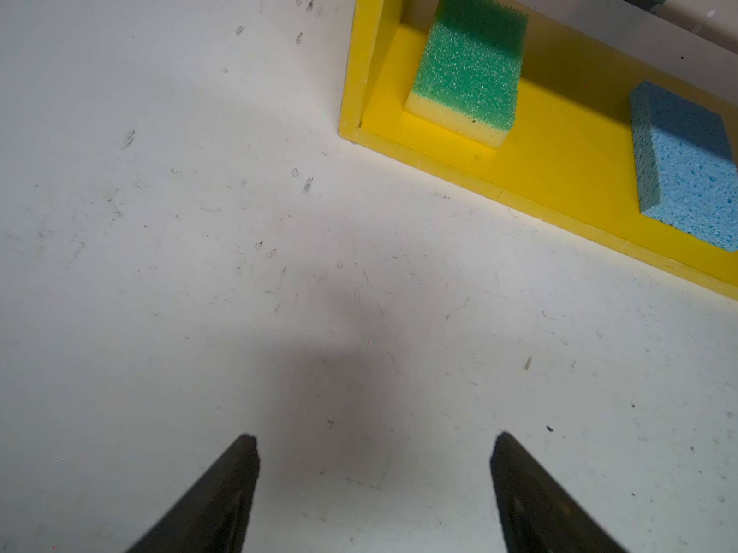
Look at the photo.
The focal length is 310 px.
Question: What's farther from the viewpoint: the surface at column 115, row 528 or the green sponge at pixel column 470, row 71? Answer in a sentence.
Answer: The green sponge at pixel column 470, row 71 is farther.

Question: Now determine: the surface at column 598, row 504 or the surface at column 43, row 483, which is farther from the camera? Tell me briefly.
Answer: Probably the surface at column 598, row 504.

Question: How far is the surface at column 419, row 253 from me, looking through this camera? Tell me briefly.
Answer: About 18.4 centimetres.

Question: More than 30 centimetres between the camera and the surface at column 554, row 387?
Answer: no

